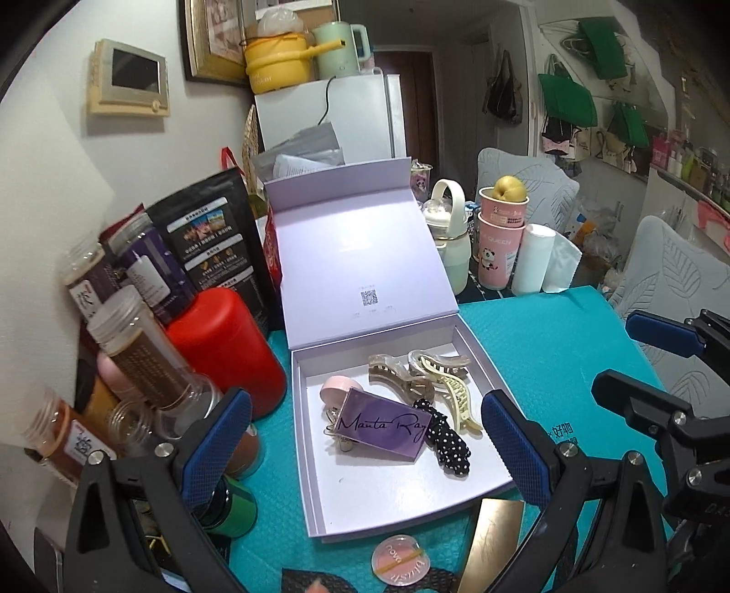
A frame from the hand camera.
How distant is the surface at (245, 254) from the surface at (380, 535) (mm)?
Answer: 372
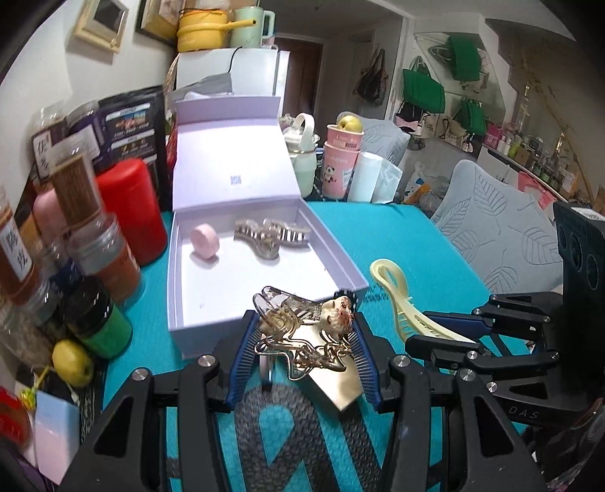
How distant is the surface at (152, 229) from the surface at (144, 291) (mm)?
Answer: 96
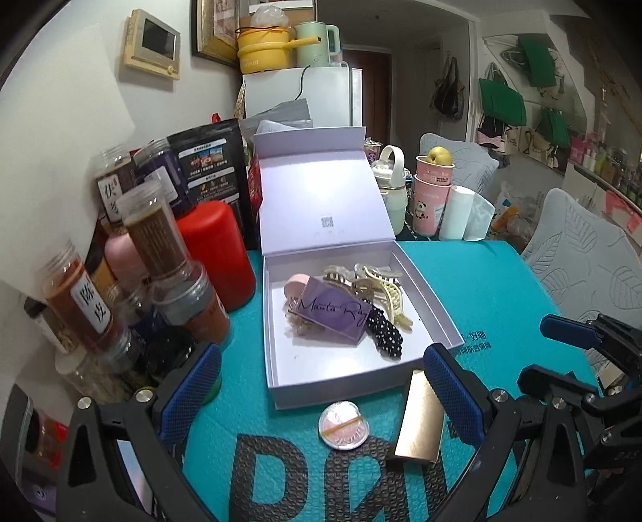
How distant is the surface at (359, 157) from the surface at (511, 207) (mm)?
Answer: 1903
